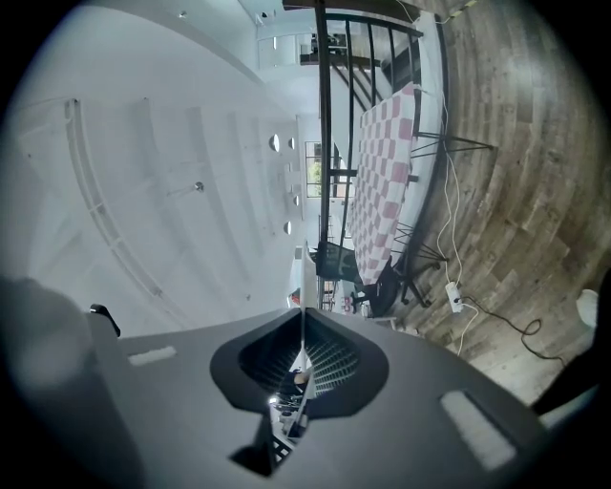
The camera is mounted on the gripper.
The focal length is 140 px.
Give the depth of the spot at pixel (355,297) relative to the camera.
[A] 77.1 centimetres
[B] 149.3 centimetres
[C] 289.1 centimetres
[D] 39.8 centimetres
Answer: [B]
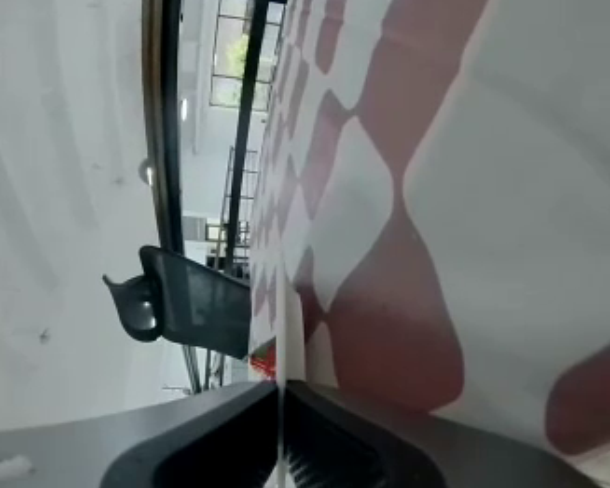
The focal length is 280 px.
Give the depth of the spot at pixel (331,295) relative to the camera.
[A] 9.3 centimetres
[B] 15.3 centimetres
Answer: [B]
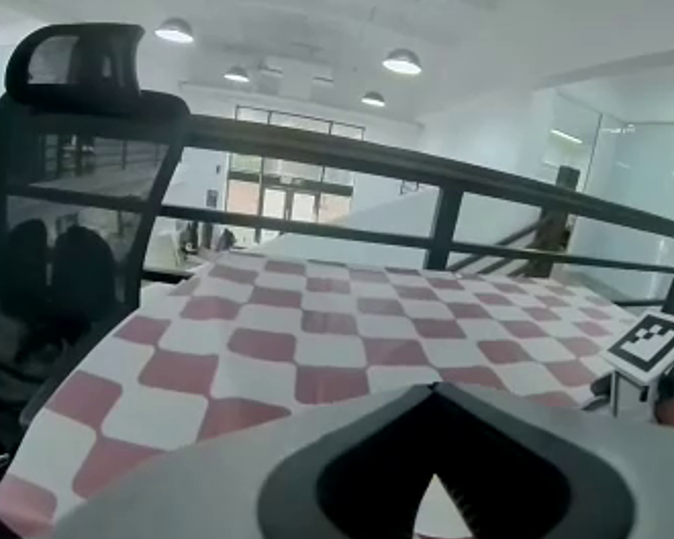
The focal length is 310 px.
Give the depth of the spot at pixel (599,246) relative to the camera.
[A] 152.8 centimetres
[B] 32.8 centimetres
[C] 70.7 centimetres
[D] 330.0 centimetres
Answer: [D]
